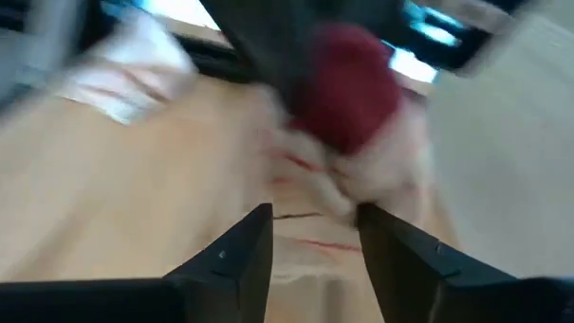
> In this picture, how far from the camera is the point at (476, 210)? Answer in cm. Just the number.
27.5
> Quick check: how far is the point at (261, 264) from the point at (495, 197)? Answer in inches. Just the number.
9.9
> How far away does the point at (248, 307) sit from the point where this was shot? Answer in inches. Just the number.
2.6
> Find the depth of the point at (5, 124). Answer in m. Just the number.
0.302
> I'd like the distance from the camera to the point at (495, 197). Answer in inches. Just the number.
10.0
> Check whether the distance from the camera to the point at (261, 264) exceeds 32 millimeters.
yes
